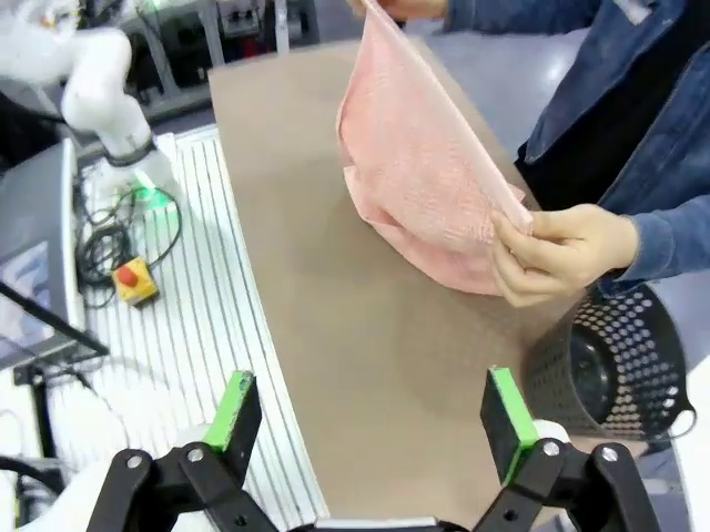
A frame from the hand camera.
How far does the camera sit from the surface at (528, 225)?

13.0 inches.

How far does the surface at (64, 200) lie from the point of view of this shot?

32.3 inches.

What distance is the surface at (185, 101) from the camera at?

74.4 inches.

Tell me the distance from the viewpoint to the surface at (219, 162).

37.5 inches.

